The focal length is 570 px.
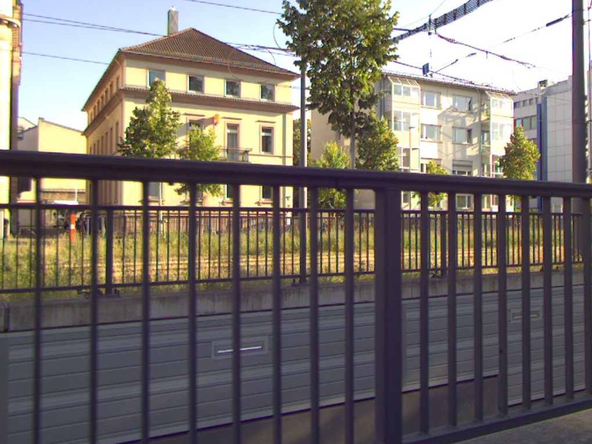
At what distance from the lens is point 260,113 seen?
146 ft

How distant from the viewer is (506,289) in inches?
361

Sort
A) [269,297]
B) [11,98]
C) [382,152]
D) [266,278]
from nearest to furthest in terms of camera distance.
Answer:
[269,297], [266,278], [382,152], [11,98]

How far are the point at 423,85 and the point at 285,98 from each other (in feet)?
46.9

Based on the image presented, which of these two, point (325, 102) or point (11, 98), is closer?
point (325, 102)

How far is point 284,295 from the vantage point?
7.45 metres

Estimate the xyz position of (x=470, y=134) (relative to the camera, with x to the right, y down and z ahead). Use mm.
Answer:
(16979, -8070, 54047)

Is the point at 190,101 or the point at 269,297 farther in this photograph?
the point at 190,101

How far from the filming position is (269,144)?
45017mm

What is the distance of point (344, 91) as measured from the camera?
376 inches

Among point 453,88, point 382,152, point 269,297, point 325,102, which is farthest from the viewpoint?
point 453,88

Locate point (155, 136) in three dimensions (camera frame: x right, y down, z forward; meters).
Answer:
(-5.24, -3.08, 21.72)

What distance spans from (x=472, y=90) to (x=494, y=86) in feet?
8.34

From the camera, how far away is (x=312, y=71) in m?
9.89

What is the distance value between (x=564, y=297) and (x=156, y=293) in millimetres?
7088

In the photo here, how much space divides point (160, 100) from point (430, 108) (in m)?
35.1

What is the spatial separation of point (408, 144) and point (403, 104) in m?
3.39

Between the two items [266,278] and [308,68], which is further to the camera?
[308,68]

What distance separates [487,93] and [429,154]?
1269 cm

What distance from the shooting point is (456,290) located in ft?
28.4

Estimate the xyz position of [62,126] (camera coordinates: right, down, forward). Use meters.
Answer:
(-32.52, -12.94, 81.90)

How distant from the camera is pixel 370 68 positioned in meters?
9.53

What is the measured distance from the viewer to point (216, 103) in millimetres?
42859
